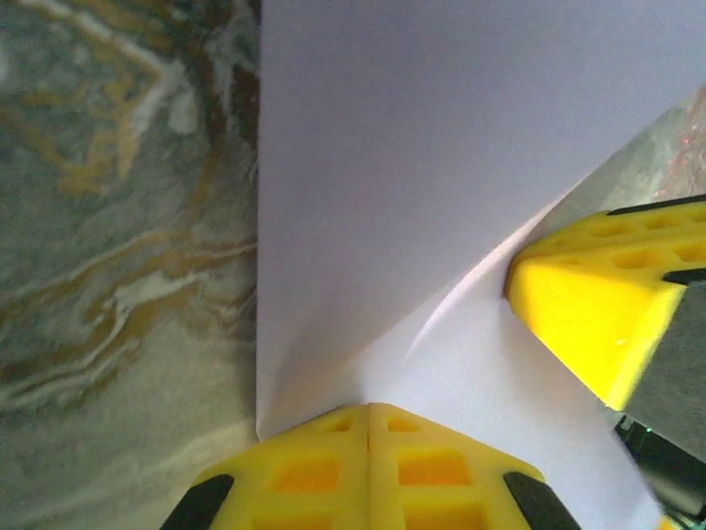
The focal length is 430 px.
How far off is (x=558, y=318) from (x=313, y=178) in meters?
0.078

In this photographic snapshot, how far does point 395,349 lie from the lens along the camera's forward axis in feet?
0.313

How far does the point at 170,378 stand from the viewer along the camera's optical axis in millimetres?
61

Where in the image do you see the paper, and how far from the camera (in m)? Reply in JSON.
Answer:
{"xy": [419, 144], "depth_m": 0.079}

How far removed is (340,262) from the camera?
75 millimetres

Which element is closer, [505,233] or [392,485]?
[392,485]

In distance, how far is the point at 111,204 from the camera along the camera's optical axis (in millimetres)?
49

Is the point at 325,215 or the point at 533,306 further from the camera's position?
the point at 533,306

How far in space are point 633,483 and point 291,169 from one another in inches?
16.91

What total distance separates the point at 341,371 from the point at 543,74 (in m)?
0.082

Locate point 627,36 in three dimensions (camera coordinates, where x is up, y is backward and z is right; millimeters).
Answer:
(68, -127, 80)

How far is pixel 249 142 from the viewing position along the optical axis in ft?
0.189

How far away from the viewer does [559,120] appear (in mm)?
114

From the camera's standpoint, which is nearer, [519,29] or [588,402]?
[519,29]

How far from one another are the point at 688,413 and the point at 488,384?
52 mm

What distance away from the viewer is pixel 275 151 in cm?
6.0

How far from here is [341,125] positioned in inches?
2.57

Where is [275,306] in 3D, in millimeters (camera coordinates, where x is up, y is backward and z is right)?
(-6, -69, -13)
